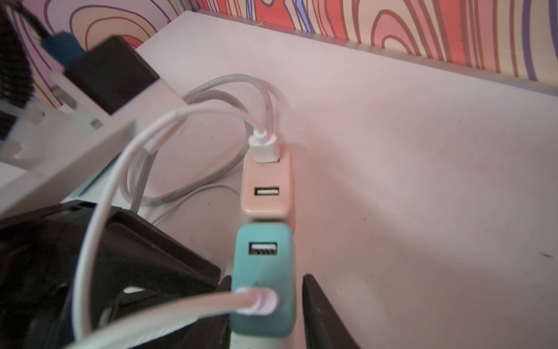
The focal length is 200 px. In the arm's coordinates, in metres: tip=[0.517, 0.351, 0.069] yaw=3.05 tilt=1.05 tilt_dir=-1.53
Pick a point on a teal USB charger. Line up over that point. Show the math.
Teal USB charger: at (264, 250)
Going straight down, the gripper lands at: (270, 285)
Gap right in the picture: about 0.001 m
Gap up in the picture: about 0.011 m
Picture right, in the arm's axes = (cos(yaw), sin(yaw)) = (cos(3.05), sin(3.05)) = (-0.996, 0.091)
Picture up, in the arm's axes = (-sin(yaw), cos(yaw)) = (-0.091, -0.996)
Move = gap right * picture right + gap up * picture up = 0.001 * (-0.996, 0.091) + 0.011 * (-0.091, -0.996) = (-0.002, -0.011) m
Goal = tip + move = (0.517, 0.351) + (-0.002, -0.011) = (0.515, 0.340) m
Distance to move = sqrt((-0.002)^2 + (-0.011)^2) = 0.011 m
Lined up before the move (within 0.02 m)? 0.011 < 0.02, so yes
